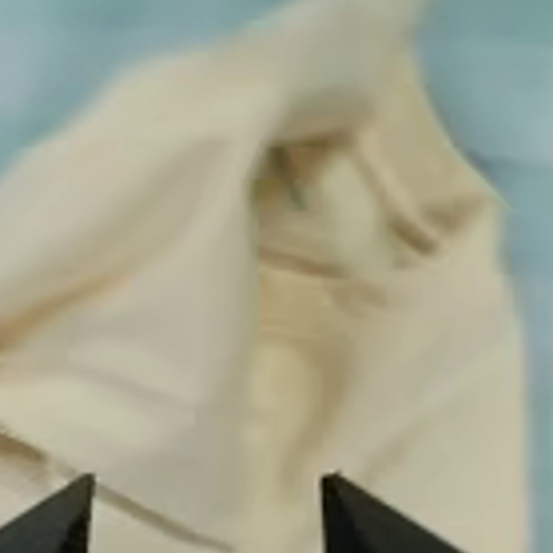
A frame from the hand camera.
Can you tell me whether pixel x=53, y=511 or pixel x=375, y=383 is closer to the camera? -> pixel x=53, y=511
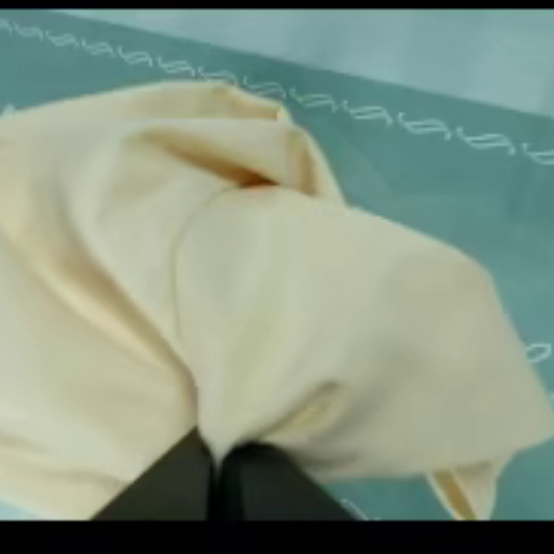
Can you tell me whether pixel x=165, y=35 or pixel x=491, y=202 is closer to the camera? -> pixel x=491, y=202
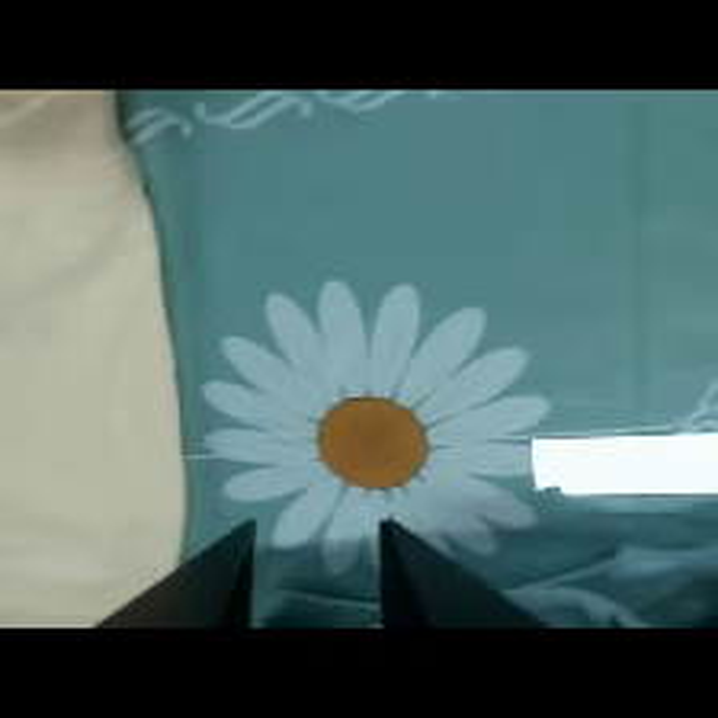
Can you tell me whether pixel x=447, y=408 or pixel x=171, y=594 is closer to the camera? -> pixel x=171, y=594
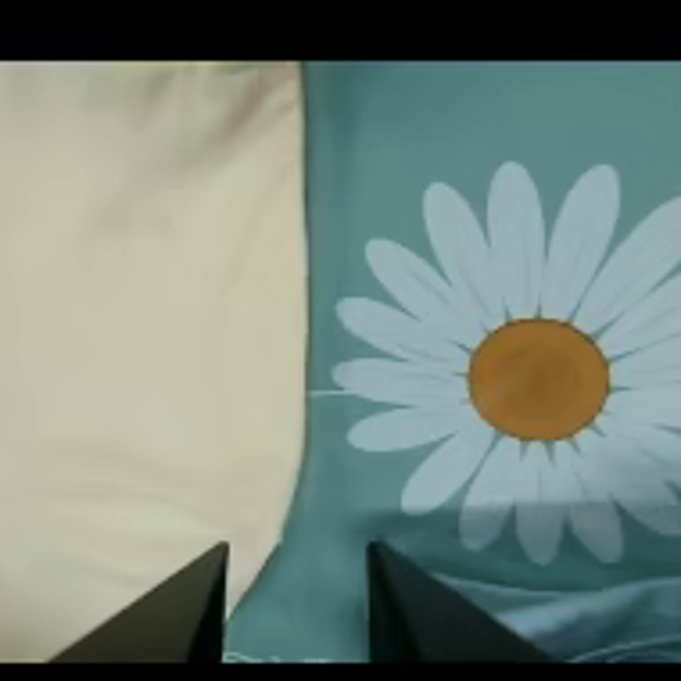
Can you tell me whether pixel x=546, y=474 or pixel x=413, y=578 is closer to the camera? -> pixel x=413, y=578
